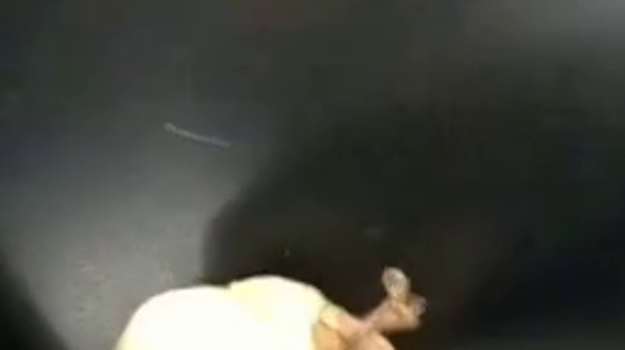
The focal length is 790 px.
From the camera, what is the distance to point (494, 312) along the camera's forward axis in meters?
0.118

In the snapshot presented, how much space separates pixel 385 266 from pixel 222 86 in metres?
0.036

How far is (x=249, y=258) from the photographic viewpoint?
0.123m

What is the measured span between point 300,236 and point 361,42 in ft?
0.098

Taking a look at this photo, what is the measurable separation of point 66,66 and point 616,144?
7.9cm

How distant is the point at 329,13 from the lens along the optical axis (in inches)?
4.40

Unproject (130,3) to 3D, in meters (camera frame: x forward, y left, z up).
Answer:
(0.117, 0.027, 0.025)

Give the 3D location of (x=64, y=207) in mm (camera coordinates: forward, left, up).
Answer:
(127, 41, -5)

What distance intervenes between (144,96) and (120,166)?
1.2cm

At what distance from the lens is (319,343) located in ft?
0.320

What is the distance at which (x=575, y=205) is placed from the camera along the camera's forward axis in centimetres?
11.2

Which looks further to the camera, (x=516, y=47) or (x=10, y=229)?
(x=10, y=229)

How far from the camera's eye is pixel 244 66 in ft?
0.380

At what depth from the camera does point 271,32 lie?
114 millimetres

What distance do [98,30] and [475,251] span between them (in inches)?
2.53

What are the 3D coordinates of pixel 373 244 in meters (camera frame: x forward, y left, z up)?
(0.119, -0.009, -0.010)

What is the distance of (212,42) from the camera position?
0.116 m

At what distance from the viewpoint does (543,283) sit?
11.6 cm

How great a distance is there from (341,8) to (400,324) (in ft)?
0.153
